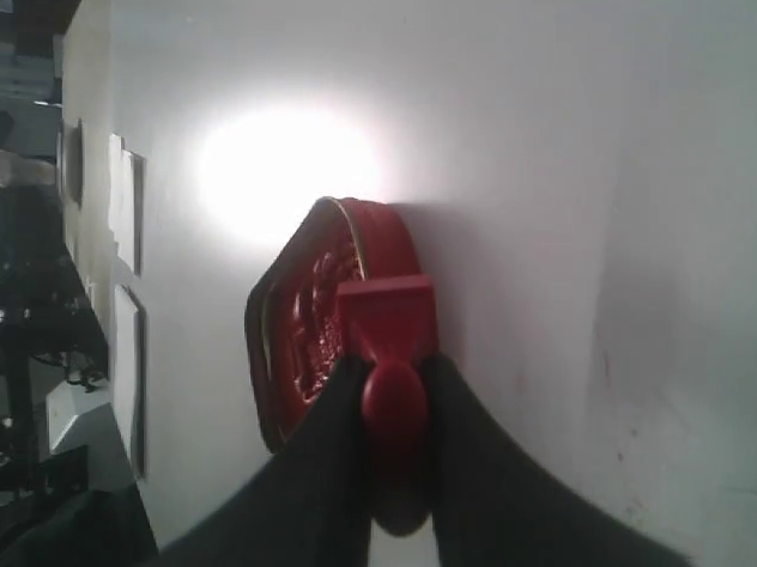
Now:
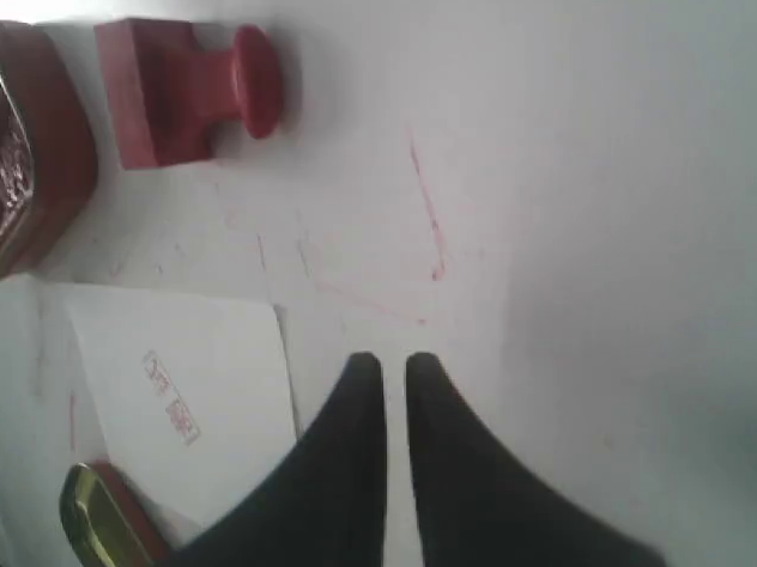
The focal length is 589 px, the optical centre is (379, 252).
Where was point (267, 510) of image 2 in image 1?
on the gripper
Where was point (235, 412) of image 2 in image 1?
out of view
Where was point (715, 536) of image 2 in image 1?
out of view
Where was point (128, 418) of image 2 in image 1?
out of view
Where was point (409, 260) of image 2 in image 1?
out of view
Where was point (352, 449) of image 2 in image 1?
on the gripper
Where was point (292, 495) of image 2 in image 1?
on the gripper
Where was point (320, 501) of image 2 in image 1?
on the gripper
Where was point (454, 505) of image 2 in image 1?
on the gripper
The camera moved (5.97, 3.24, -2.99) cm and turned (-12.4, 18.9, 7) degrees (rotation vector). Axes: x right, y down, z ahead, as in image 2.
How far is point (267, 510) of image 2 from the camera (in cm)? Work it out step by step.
In image 1: it moves with the camera, so can't triangulate
Depth by eye ≈ 6.8 cm
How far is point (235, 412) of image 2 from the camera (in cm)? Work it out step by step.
In image 1: out of view, so can't triangulate
Depth by eye ≈ 20.1 cm
